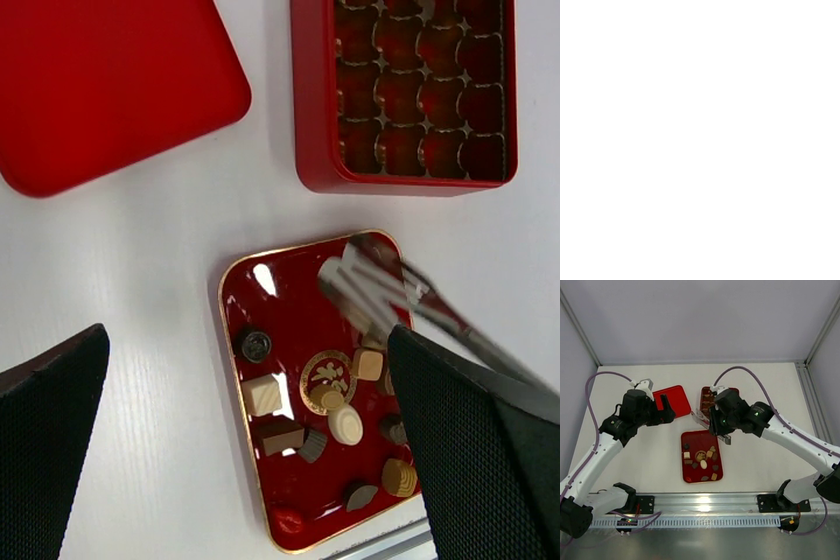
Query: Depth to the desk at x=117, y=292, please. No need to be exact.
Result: 32 cm
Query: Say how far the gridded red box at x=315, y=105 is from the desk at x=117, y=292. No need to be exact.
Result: 20 cm
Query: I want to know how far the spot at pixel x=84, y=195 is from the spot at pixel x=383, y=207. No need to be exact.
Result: 25 cm
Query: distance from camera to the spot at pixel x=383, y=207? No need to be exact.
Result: 41 cm
